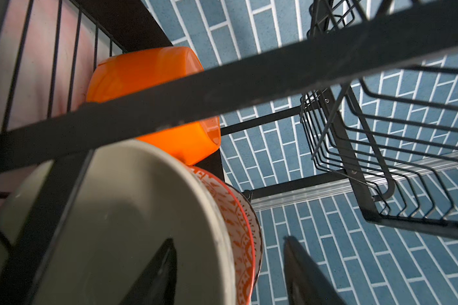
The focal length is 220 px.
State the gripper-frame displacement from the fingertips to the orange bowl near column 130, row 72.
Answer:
To get to the orange bowl near column 130, row 72: 7.5 centimetres to the left, 4.3 centimetres up and 11.2 centimetres forward.
